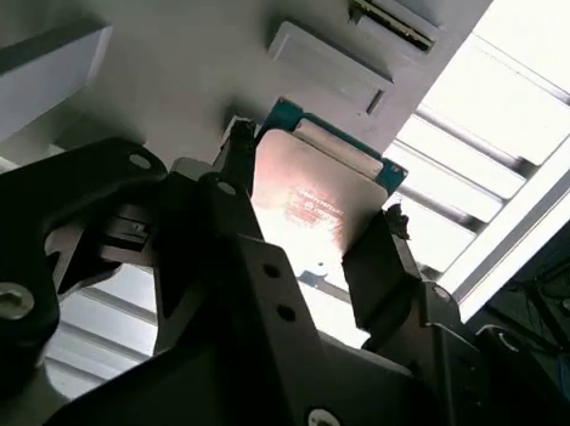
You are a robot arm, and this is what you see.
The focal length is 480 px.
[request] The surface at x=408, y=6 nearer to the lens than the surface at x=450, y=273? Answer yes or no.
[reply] Yes
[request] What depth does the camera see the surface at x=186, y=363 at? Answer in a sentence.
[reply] The camera sees the surface at x=186, y=363 at a depth of 71 millimeters.
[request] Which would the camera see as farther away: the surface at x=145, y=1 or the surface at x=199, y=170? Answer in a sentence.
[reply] Of the surface at x=145, y=1 and the surface at x=199, y=170, the camera is farther from the surface at x=145, y=1.
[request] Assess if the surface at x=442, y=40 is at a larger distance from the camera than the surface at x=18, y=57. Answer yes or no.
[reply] Yes
